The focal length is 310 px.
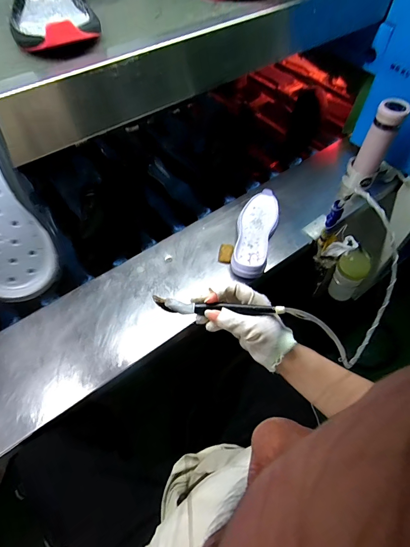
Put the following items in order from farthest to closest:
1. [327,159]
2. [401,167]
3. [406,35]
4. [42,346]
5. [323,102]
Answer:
[323,102] > [327,159] > [401,167] > [406,35] > [42,346]

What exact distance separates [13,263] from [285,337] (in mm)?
364

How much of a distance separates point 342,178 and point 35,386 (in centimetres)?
93.5

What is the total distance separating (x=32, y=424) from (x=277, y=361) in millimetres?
476

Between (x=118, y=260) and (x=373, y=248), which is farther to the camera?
(x=373, y=248)

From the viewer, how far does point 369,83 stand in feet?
2.848

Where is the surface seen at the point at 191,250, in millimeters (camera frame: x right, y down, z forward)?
(-35, -58, 778)

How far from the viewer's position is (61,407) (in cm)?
57.8

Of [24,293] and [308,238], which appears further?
[308,238]

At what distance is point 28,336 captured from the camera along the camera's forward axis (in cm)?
65.0

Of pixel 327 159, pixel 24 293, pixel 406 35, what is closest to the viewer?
pixel 24 293

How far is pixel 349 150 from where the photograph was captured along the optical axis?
1010mm

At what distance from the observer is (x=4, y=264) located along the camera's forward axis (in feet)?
1.311

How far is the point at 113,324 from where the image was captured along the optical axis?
0.666 metres

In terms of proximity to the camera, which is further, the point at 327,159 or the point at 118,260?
the point at 327,159

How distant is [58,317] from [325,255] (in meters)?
0.680

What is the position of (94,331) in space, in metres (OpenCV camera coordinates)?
(-0.238, 0.124, 0.660)

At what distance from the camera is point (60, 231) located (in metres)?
0.877

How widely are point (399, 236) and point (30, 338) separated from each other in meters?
1.152

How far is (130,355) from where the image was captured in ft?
2.067

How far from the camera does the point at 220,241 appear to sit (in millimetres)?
792

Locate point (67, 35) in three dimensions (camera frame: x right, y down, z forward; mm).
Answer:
(-188, -325, 421)

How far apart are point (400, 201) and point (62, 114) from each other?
1030mm
